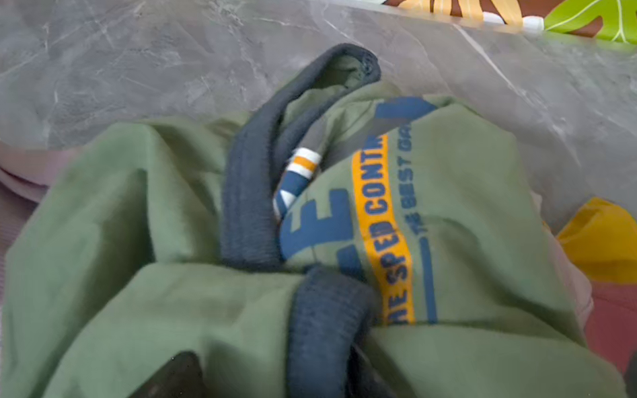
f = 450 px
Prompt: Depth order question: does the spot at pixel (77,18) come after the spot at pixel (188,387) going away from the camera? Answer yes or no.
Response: yes

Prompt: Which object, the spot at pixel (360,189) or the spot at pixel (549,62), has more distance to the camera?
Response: Looks like the spot at pixel (549,62).

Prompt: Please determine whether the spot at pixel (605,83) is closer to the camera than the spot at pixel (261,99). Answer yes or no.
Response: yes

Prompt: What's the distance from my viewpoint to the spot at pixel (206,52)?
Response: Approximately 509 millimetres.

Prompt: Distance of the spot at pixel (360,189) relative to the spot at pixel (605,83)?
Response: Close to 344 millimetres.

